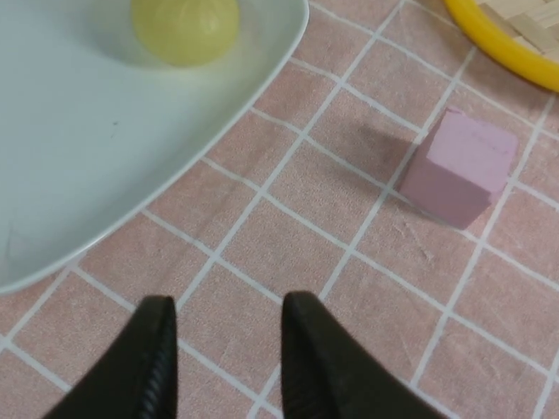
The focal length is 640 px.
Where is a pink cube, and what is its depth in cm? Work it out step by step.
Position in the image: (457, 175)
Edge pixels: (436, 217), (483, 122)
Size in pixels = √((483 - 436)² + (217 - 122)²) = 106 px
True size ≈ 4.7 cm
Depth = focal length × true size / size in pixels = 640 × 4.7 / 106 = 28.4 cm
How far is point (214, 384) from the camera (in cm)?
25.6
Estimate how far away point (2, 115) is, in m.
0.306
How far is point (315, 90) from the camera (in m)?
0.332
